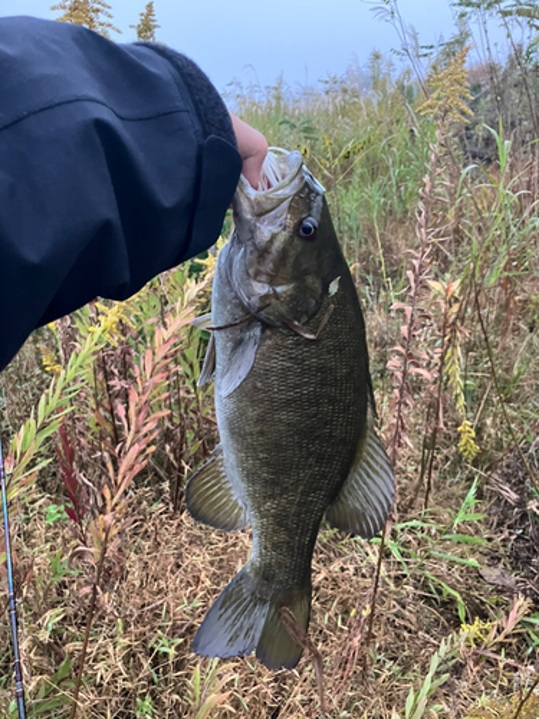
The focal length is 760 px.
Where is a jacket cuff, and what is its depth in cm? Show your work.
Location: (200, 95)
Opposite edges: (155, 43), (236, 148)
Apparent span = √((236 − 155)² + (148 − 43)²) = 133 px
True span ≈ 10.1 cm
Distance from the camera = focal length × true span / apparent span = 760 × 10.1 / 133 = 57.7 cm
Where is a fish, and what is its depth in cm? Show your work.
Location: (285, 411)
Opposite edges: (276, 666), (293, 153)
Apparent span = √((293 − 276)² + (666 − 153)²) = 513 px
True span ≈ 43.5 cm
Distance from the camera = focal length × true span / apparent span = 760 × 43.5 / 513 = 64.4 cm
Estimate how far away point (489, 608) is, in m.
0.870
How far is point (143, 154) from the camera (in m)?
0.545
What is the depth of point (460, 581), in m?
0.895
